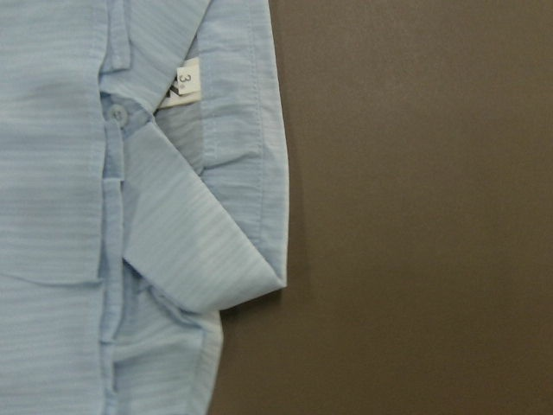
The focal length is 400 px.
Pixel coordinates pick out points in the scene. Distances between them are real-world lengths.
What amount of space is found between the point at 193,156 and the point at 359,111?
0.089m

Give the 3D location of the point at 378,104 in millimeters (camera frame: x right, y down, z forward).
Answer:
(52, -53, 209)

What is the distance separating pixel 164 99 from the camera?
211 mm

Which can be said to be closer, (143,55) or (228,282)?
(228,282)

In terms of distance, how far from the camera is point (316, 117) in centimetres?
20.8

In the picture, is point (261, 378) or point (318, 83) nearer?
point (261, 378)

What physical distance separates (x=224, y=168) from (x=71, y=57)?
104mm

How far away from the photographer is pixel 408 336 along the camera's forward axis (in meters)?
0.190

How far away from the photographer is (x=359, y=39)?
0.215 meters

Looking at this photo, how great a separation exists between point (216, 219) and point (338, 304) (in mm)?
73

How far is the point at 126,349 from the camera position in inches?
7.53

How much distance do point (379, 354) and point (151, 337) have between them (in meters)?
0.109

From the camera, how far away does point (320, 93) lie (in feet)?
0.689

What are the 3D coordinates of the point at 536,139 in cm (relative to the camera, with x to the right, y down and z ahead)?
(13.2, -3.4, 20.3)

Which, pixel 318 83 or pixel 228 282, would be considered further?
pixel 318 83

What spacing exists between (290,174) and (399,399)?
11.9 centimetres

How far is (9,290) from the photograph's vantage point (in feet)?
0.653

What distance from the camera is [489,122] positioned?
0.675ft

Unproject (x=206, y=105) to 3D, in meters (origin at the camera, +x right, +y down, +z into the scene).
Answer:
(-0.037, -0.053, 0.210)

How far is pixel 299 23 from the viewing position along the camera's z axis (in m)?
0.217

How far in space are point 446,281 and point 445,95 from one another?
9.6 cm
